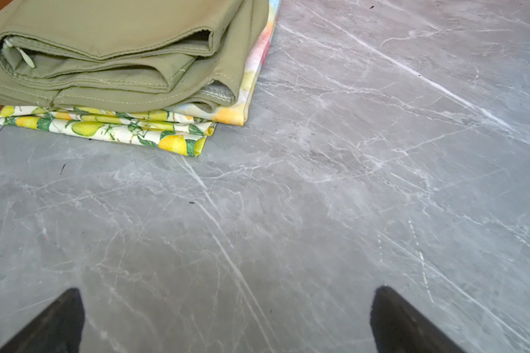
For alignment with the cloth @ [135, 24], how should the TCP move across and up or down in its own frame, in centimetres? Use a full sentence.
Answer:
The alignment correction needed for the cloth @ [135, 24] in the tool frame is 7.0 cm to the left and 5.7 cm up.
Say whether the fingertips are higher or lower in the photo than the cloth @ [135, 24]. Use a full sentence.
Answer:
In the photo, the fingertips appear lower than the cloth @ [135, 24].
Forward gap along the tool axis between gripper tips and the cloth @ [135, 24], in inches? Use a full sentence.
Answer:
The along-axis distance from the fingertips to the cloth @ [135, 24] works out to 6.6 in.
